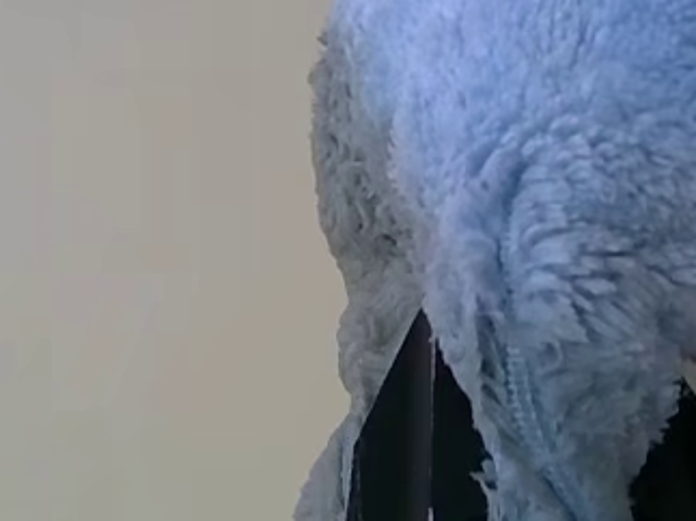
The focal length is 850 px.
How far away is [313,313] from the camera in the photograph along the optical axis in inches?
10.52

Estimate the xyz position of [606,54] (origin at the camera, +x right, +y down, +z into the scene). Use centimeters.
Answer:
(2.5, -2.0, 7.9)

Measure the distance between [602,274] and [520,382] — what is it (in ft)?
0.04

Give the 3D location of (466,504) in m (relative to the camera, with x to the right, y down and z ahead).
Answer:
(0.011, 0.023, 0.080)

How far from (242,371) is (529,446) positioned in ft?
0.65

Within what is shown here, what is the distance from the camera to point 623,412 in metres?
0.08

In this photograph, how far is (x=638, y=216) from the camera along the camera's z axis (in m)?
0.08

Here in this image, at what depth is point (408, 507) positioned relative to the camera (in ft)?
0.27

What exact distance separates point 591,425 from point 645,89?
3.2 cm

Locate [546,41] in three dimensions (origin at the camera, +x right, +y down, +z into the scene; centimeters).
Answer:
(2.0, -2.2, 8.2)

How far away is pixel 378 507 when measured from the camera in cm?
8.2

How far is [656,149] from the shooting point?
2.99 inches

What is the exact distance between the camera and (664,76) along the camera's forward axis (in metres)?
0.08

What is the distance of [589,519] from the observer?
0.250 ft

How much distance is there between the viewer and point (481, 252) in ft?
0.26
